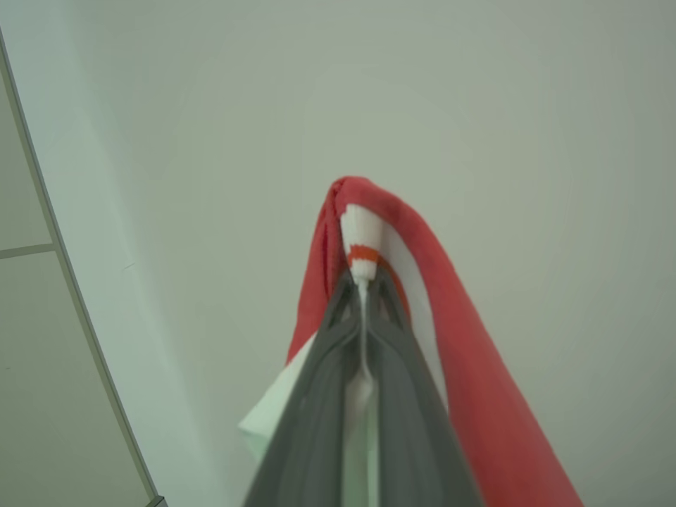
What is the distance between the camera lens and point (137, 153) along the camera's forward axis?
658 mm

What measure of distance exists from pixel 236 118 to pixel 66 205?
14.30 inches

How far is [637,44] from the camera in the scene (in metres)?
0.382

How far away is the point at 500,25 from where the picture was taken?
440 millimetres

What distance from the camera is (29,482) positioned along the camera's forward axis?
0.505 metres

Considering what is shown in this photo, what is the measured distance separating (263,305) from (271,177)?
0.228 metres

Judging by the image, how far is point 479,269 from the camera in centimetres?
48.6

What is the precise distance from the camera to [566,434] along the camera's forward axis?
1.472ft

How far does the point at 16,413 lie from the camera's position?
0.516 meters

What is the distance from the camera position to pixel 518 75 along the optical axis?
0.437 m

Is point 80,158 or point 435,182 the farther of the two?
point 80,158

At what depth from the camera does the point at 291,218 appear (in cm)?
57.4

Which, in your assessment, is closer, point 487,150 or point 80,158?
point 487,150

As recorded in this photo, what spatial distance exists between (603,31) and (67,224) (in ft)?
2.896

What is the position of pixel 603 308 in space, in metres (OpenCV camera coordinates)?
(0.350, 0.071, 0.420)

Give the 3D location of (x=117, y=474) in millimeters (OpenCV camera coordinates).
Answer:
(-402, 404, 610)

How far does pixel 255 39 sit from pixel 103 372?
63.6 cm

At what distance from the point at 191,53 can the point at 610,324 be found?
2.469 ft

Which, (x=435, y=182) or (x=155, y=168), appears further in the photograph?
(x=155, y=168)

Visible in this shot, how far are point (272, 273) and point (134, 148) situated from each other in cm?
33.8

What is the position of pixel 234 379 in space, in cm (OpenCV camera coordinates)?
(-19.7, 24.4, 65.8)
